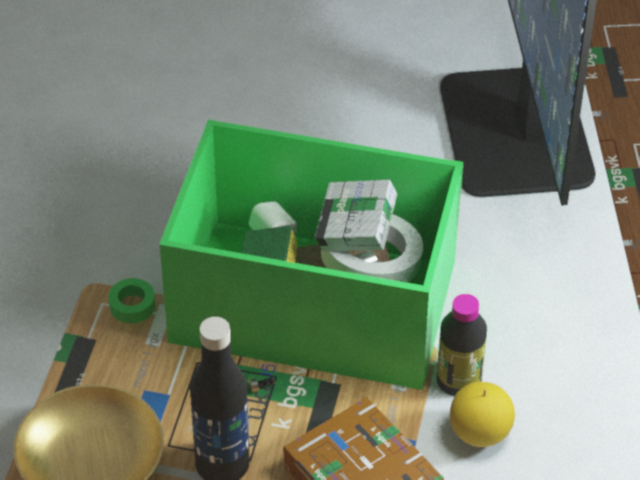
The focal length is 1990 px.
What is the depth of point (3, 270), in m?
2.373
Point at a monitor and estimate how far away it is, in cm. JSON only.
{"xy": [513, 102], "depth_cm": 255.4}
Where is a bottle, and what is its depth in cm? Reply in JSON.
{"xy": [461, 345], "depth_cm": 217.9}
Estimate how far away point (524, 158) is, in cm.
248.7
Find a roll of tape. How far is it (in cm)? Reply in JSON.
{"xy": [131, 290], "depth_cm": 233.9}
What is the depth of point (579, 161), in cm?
248.4
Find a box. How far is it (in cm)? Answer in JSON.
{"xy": [356, 215], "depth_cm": 223.0}
